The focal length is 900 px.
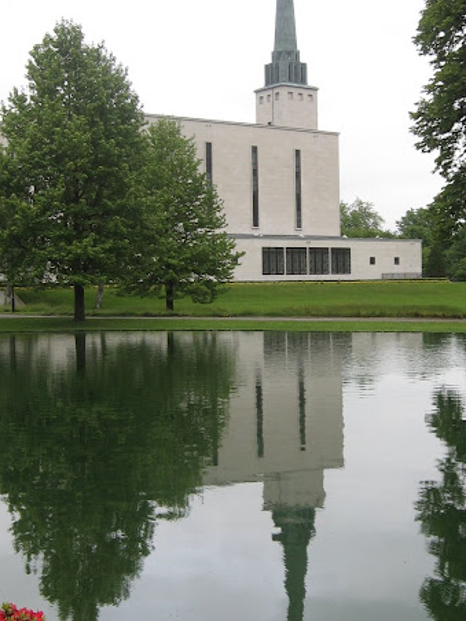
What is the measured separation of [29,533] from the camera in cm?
778

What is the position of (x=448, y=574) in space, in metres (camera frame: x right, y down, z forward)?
(1.60, 1.96, 6.57)

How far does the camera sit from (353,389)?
641 inches

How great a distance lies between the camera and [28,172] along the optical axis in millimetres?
36788

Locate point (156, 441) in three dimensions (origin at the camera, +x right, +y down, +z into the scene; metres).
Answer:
(-0.98, 1.68, 11.59)

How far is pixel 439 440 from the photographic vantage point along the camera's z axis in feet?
37.7

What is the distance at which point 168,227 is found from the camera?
46.1 metres

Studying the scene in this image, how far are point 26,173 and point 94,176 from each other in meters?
2.77

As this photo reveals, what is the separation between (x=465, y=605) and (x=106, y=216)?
34.0 metres

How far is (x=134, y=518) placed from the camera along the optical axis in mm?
8141

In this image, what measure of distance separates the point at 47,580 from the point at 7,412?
26.7 feet

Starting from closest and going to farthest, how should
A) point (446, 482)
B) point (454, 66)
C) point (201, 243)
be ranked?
point (446, 482)
point (454, 66)
point (201, 243)

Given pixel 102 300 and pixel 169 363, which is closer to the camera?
pixel 169 363

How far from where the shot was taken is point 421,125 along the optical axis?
3655 cm

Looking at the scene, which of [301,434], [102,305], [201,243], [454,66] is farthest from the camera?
[102,305]

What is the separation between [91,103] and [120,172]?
10.1 feet

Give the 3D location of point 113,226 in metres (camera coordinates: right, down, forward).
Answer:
(-4.84, -3.42, 37.07)

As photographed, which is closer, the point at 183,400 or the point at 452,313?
the point at 183,400

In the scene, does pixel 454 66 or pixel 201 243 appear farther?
pixel 201 243

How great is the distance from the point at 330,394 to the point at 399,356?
7573mm

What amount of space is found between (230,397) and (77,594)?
932 centimetres

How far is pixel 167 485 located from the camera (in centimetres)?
934

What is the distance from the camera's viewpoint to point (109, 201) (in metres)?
37.9
